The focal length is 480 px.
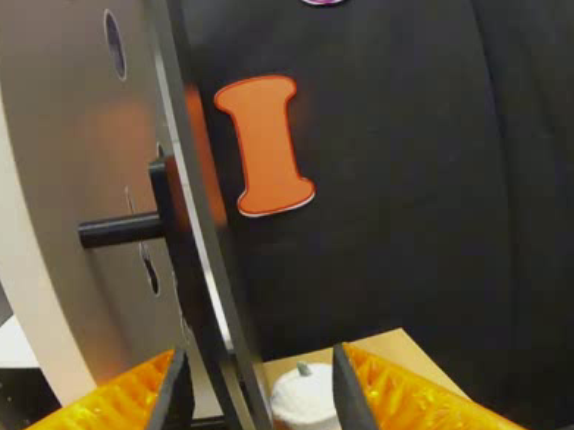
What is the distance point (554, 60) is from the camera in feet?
2.20

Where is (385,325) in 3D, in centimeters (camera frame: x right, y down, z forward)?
(17.8, 23.0, 82.8)

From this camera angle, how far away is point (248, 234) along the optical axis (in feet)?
2.40

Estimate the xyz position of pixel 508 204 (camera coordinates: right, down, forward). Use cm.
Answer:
(42.5, -0.8, 83.9)

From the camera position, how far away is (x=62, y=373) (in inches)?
4.08

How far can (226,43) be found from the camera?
0.66m

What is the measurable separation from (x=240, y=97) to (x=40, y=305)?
2.036 feet

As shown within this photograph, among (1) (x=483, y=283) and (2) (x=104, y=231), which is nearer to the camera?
(2) (x=104, y=231)

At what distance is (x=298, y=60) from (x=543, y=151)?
479 millimetres

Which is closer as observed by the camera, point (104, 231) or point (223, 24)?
point (104, 231)

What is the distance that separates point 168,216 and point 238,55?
612 millimetres

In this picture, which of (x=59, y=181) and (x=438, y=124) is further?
(x=438, y=124)

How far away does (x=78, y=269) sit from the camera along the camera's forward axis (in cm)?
11.7

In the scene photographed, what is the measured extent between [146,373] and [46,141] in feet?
0.25

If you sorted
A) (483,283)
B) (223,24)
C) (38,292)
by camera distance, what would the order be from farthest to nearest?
(483,283)
(223,24)
(38,292)

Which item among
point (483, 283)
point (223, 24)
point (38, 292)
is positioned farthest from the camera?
point (483, 283)

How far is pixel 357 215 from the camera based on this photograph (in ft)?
2.51

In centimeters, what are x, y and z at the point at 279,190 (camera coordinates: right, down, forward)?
(-1.1, -4.3, 72.4)

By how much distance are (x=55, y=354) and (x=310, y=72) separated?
26.28 inches

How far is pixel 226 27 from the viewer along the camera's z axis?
65.0 centimetres

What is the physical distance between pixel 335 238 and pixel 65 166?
2.177 feet

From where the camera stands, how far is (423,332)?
33.54 inches

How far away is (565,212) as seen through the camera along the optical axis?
75.2cm
